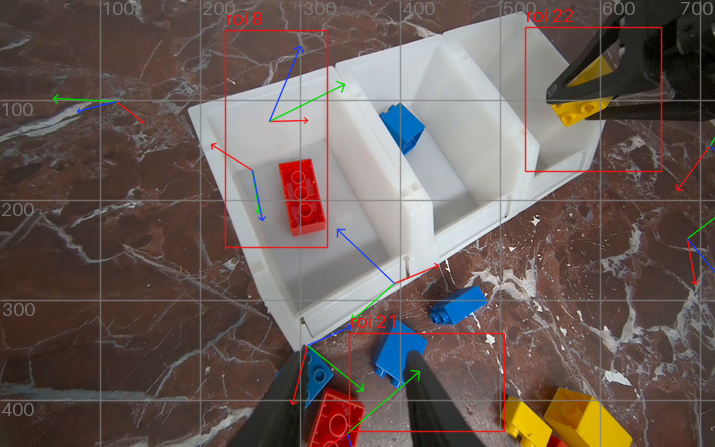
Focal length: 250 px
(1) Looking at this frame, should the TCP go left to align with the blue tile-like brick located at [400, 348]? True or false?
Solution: false
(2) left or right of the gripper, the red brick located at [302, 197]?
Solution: left
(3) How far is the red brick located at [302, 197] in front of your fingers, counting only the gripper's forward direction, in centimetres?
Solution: 16.6 centimetres
